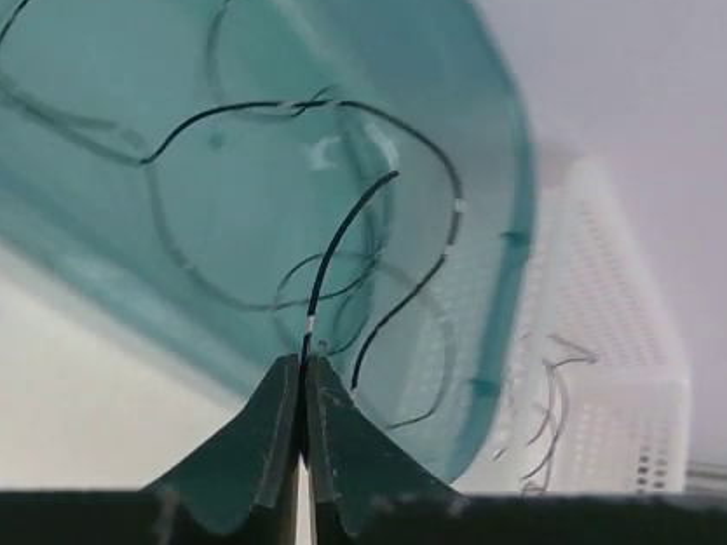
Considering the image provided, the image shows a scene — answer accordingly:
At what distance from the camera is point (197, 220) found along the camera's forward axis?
0.321 metres

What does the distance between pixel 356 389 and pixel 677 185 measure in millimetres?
248

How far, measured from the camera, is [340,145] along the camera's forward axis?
41.4 centimetres

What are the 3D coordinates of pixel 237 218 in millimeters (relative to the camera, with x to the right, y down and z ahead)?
(-66, -28, 342)

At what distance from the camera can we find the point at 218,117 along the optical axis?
0.335 metres

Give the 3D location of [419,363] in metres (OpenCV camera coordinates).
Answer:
(0.030, 0.053, 0.400)

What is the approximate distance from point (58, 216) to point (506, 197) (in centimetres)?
27.6

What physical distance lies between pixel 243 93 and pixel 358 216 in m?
0.113

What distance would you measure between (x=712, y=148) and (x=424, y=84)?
175 millimetres

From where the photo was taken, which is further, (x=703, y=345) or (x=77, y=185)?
(x=703, y=345)

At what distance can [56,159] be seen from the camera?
0.863 ft

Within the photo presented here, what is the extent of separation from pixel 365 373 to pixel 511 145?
170mm

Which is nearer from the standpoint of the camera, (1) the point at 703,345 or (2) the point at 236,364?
(2) the point at 236,364

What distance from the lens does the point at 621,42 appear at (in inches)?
14.85

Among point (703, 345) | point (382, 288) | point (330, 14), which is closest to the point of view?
point (330, 14)

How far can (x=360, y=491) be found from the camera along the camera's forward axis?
7.5cm

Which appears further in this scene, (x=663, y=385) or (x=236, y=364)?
(x=663, y=385)

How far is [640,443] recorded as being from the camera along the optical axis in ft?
2.144

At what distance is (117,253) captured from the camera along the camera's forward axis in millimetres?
284

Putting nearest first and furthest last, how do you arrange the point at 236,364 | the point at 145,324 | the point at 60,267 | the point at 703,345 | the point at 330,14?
the point at 60,267 < the point at 145,324 < the point at 236,364 < the point at 330,14 < the point at 703,345

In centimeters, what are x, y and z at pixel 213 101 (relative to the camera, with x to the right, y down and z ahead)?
(-7.6, -8.4, 33.2)

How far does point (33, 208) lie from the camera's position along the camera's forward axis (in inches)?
10.00

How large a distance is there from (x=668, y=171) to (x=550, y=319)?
0.136 metres
